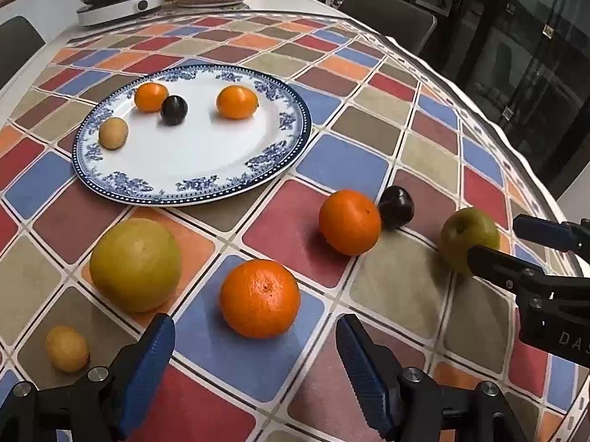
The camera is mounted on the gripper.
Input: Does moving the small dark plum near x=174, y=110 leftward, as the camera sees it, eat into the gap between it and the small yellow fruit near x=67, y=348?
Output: Yes
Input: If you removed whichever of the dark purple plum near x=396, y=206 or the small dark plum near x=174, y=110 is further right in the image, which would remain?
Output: The small dark plum
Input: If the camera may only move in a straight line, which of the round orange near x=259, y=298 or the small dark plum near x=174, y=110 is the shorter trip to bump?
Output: The round orange
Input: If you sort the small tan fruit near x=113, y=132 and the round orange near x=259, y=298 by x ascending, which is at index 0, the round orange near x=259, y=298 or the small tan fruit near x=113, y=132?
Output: The small tan fruit
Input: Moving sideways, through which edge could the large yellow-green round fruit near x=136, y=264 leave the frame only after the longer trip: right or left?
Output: Right
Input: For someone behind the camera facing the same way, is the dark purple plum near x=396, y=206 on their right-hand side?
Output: Yes
